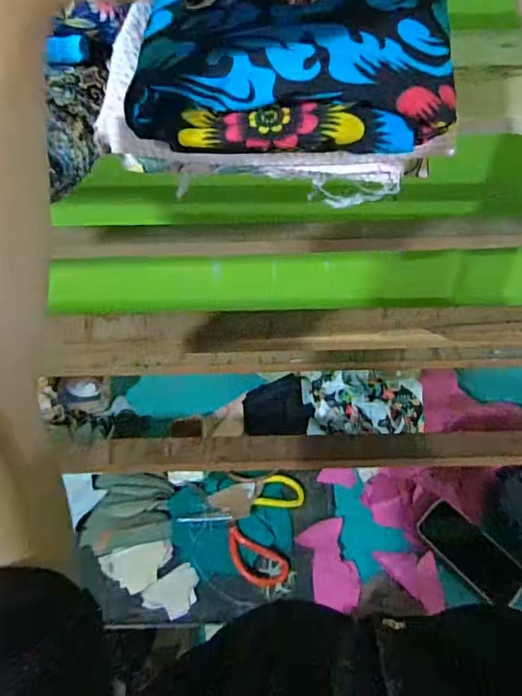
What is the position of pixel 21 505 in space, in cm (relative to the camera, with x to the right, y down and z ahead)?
(-11.0, 7.2, 25.5)

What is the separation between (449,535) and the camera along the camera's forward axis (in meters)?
0.799

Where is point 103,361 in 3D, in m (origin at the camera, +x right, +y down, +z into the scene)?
(-0.232, 0.018, 0.781)

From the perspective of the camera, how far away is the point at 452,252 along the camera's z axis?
33.99 inches

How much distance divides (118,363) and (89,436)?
0.844ft

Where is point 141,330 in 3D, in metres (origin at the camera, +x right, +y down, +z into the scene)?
(-0.113, -0.018, 0.498)

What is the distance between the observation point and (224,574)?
803mm

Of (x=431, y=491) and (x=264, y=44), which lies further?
(x=431, y=491)

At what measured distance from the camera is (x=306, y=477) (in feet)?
2.930

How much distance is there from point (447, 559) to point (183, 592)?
0.398 meters

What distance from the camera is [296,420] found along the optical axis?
3.243 feet

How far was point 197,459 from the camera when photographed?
67.8cm

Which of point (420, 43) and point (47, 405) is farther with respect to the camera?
point (47, 405)

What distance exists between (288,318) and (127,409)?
1.997 feet

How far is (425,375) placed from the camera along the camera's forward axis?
93.8cm

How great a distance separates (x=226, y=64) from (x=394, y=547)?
77.9 cm

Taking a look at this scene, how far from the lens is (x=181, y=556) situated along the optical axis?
82.8cm

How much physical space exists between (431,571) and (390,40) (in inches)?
30.54

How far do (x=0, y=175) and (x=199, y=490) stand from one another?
0.727 m

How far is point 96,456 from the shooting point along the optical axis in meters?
0.667

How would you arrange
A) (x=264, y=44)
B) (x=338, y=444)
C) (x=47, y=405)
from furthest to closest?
(x=47, y=405) → (x=338, y=444) → (x=264, y=44)

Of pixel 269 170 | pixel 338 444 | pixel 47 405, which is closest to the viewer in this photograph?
pixel 269 170

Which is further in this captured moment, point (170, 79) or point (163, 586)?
point (163, 586)
